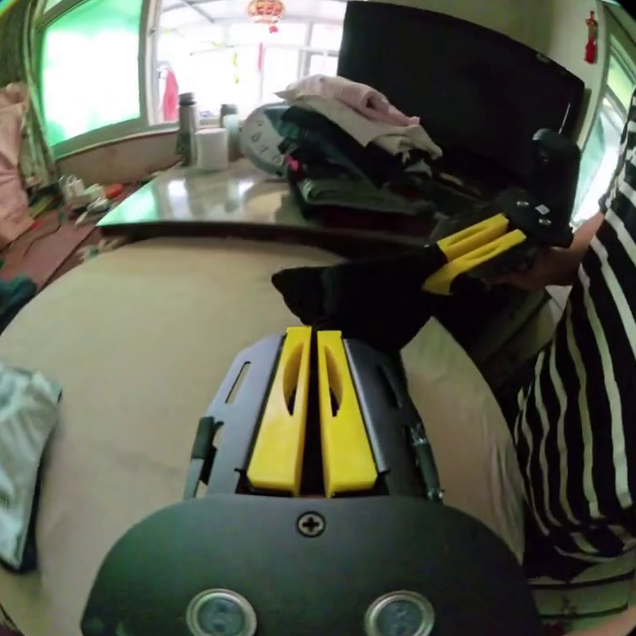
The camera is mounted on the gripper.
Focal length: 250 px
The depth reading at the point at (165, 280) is 21 inches.
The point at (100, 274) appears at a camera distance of 20 inches.
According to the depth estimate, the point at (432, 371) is 19 inches from the camera.
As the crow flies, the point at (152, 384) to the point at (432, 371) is 22 inches.
